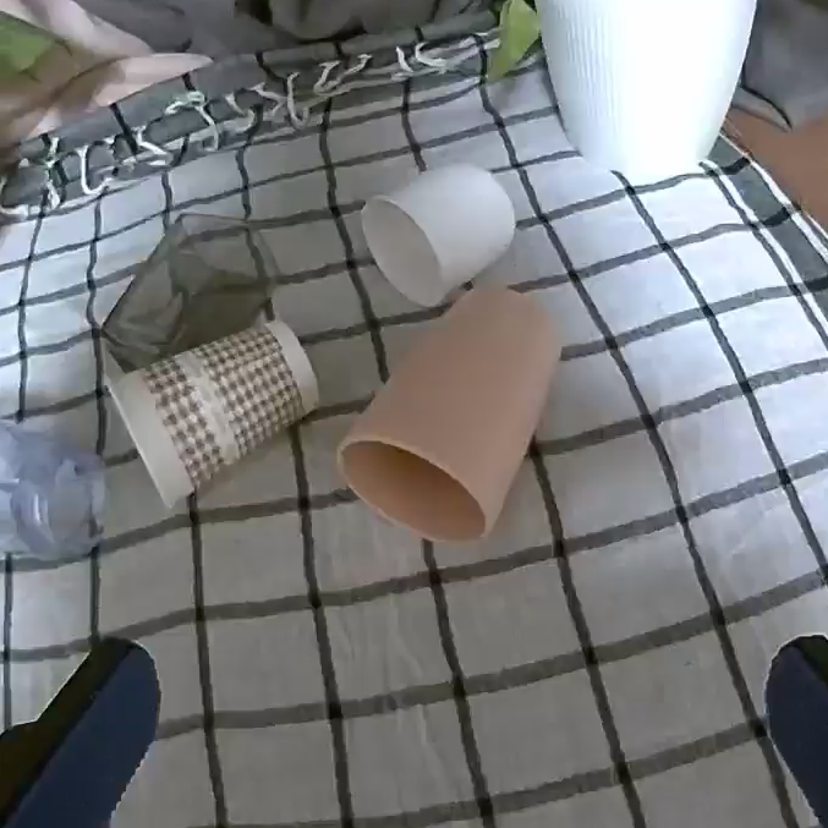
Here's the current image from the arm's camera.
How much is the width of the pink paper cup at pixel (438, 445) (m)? 0.066 meters
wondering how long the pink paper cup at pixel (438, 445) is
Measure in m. 0.124 meters
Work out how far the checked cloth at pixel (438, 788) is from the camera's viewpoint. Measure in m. 0.291 meters
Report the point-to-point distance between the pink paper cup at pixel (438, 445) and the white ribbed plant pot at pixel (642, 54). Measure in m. 0.261 meters
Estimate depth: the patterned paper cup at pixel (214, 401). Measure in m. 0.342 meters
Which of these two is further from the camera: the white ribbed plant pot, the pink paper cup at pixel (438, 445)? The white ribbed plant pot
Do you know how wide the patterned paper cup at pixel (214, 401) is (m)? 0.058 meters
